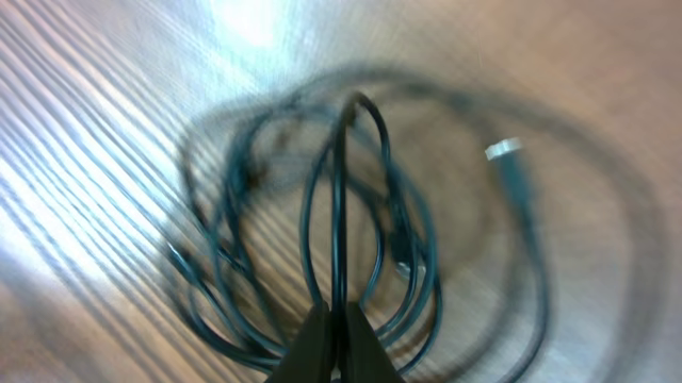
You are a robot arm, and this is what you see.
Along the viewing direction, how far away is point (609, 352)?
about 167 millimeters
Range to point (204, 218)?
about 181 millimeters
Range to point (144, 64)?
about 181 millimeters
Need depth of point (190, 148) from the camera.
about 180 millimeters
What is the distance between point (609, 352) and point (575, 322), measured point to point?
about 21 millimeters
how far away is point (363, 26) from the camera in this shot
about 173 millimeters
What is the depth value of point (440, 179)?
about 171 millimeters
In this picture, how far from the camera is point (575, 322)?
about 168 millimeters
